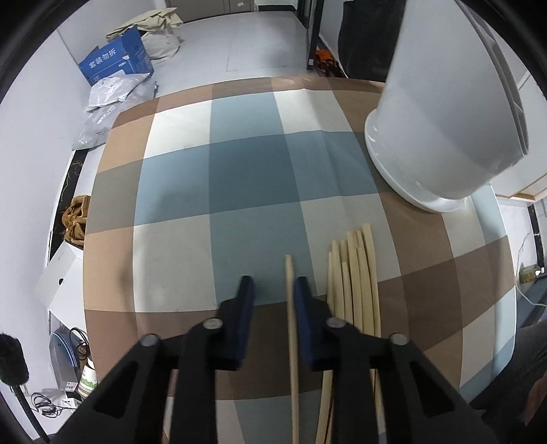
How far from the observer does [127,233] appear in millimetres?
131

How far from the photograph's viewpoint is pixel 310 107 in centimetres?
16.8

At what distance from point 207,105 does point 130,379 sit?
0.696 feet

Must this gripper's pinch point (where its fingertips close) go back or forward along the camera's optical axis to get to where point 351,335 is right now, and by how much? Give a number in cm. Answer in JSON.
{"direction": "back", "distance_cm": 6.1}

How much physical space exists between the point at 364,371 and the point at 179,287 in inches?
4.45

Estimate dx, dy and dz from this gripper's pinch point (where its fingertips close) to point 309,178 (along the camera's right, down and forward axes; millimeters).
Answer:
(26, -74, 15)

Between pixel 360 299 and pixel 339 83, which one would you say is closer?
pixel 360 299

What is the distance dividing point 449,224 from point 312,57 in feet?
3.327

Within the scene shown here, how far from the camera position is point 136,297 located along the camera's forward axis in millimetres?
118

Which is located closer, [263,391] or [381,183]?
[263,391]

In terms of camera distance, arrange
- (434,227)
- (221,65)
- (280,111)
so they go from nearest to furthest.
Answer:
(434,227) < (280,111) < (221,65)

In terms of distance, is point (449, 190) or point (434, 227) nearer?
point (449, 190)

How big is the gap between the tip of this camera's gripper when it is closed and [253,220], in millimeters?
44

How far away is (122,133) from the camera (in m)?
0.160

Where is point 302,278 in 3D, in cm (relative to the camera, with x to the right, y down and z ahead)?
(1.7, 2.6, 11.7)

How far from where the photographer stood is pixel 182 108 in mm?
168

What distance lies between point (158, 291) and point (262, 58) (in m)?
1.206

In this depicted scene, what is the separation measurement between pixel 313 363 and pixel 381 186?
0.436 ft

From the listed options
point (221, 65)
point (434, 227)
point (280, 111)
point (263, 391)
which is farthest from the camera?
point (221, 65)

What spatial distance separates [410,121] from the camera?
0.305 ft

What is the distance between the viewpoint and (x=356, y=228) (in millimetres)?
134

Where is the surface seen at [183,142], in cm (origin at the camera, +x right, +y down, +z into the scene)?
(-7.5, -7.6, 15.4)

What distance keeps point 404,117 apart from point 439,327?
150mm

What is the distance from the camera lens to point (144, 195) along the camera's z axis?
0.459 ft

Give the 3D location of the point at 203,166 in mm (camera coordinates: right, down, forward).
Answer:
(-52, -50, 147)

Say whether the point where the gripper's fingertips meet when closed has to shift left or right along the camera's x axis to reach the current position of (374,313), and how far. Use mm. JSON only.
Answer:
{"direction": "right", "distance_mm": 65}

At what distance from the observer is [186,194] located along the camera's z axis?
140 mm
